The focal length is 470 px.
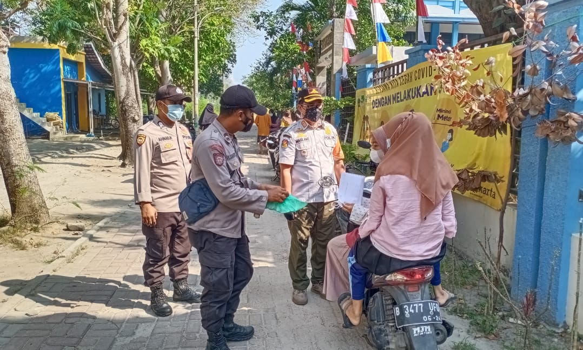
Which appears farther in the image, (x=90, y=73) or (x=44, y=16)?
(x=90, y=73)

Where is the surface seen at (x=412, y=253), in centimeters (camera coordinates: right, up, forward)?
(71, -46, 277)

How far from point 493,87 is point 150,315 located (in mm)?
3421

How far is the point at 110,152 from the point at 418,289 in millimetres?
16777

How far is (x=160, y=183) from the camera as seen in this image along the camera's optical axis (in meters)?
4.06

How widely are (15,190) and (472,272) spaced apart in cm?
577

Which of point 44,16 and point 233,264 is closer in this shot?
point 233,264

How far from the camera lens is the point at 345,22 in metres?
11.1

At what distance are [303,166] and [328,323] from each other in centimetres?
135

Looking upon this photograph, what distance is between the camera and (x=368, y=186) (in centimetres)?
372

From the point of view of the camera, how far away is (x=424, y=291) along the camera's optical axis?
9.34 ft

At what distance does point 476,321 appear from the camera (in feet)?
12.3

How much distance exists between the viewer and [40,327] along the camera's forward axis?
3834mm

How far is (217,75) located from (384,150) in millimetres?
39580

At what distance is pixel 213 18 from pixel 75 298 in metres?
19.3

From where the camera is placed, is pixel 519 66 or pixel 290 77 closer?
pixel 519 66

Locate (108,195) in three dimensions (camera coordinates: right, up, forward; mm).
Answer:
(-3766, -412, 9719)

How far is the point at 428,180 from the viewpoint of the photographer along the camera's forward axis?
2604mm

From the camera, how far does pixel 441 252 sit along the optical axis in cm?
301

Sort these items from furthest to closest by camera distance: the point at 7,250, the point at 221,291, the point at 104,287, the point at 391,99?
1. the point at 391,99
2. the point at 7,250
3. the point at 104,287
4. the point at 221,291

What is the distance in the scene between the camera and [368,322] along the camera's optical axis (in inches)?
124

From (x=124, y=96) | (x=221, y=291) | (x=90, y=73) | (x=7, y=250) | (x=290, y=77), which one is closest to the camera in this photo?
(x=221, y=291)

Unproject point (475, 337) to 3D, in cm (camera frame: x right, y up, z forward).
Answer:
(138, -122, 355)
